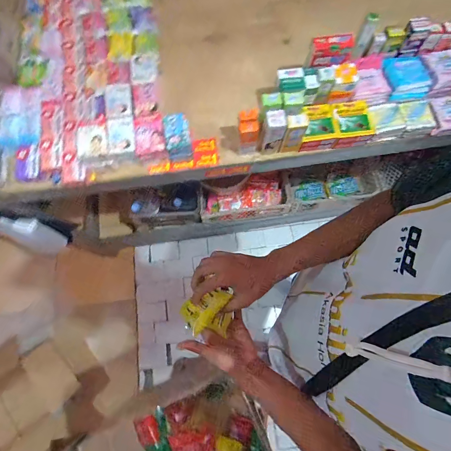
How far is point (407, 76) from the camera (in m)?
0.700
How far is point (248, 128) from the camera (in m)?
0.640
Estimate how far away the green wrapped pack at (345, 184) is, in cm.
136.3
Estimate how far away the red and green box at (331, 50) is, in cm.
66.1
